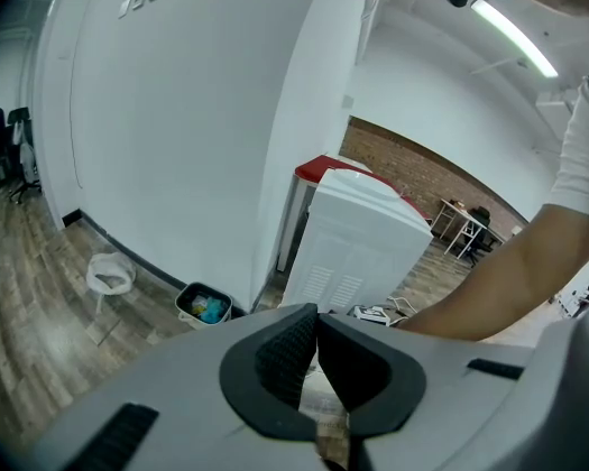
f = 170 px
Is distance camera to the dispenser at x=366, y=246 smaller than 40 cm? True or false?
True.
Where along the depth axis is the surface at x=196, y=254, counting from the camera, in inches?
27.6 in.
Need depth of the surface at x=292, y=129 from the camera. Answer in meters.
0.525 m.
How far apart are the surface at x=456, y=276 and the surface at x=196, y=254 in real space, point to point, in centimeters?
296.4 cm.
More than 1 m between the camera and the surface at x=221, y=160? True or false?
False.
